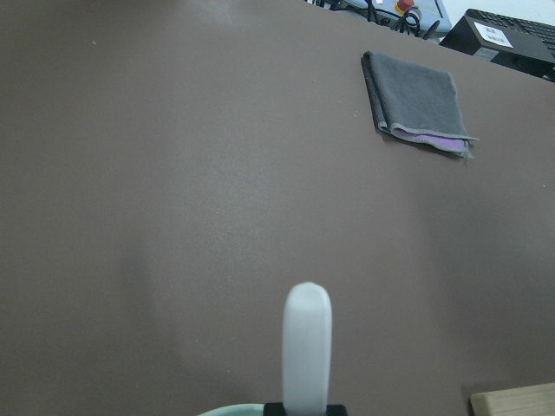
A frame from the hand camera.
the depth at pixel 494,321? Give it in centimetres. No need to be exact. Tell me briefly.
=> From where the picture was taken, pixel 494,321 is about 35 cm away.
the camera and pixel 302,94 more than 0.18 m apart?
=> Yes
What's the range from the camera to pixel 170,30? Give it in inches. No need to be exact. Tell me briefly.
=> The distance from the camera to pixel 170,30 is 15 in.
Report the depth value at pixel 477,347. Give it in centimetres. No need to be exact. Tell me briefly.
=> Relative to the camera, pixel 477,347 sits at a depth of 33 cm.
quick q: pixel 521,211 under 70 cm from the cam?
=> Yes
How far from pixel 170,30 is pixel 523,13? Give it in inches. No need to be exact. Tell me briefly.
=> A straight line from pixel 523,13 to pixel 170,30 would be 43 in long.
